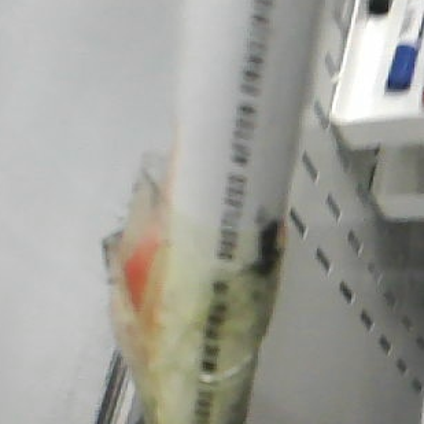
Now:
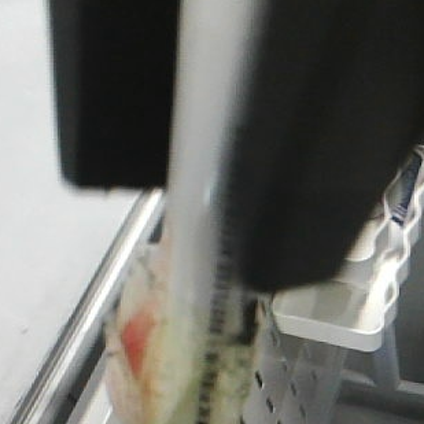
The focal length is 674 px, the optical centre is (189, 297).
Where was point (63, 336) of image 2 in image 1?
hidden
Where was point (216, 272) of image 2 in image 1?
moved
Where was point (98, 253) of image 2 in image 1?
hidden
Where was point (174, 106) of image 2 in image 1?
moved
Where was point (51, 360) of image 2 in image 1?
hidden
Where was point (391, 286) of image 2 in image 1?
out of view
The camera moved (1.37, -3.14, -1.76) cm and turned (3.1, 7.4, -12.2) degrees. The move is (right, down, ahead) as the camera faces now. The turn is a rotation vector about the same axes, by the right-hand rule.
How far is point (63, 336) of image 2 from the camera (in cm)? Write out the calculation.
Match in image 1: hidden, so can't triangulate
Depth by eye ≈ 28.0 cm
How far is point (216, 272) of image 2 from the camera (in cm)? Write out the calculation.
Match in image 1: it moved, so can't triangulate
Depth by eye ≈ 8.5 cm
